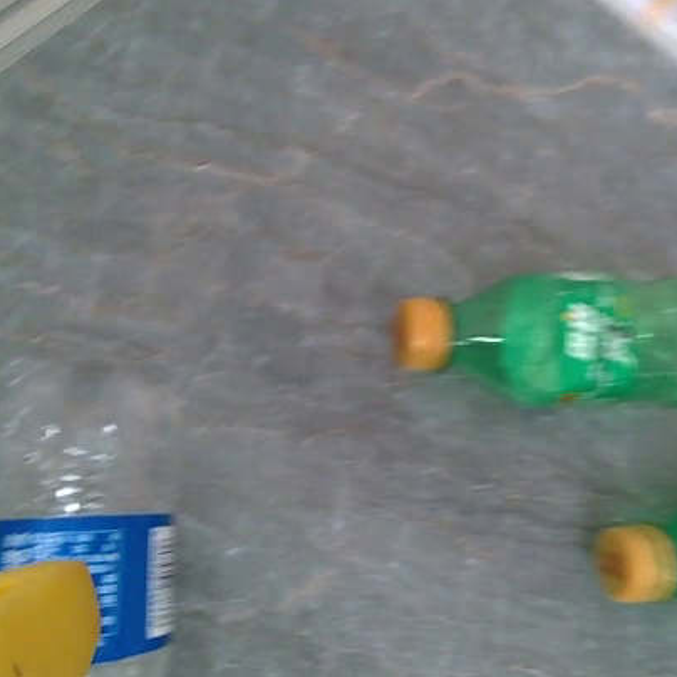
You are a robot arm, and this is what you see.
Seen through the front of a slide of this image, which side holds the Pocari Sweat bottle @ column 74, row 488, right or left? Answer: Left.
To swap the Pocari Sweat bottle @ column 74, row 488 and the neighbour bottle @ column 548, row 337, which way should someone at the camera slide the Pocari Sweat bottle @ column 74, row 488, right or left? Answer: Right.
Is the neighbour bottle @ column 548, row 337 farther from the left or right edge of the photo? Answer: Left.
